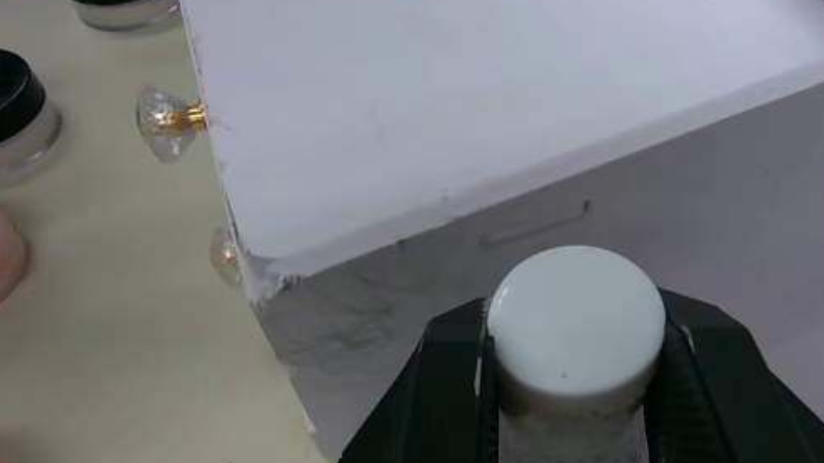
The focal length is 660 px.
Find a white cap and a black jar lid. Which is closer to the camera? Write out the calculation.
White cap: pixel (577, 313), depth ≈ 8.4 cm
Black jar lid: pixel (7, 95), depth ≈ 25.4 cm
Depths: 8.4 < 25.4
Answer: white cap
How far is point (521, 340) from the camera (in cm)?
8.2
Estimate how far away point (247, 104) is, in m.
0.12
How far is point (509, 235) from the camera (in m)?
0.11
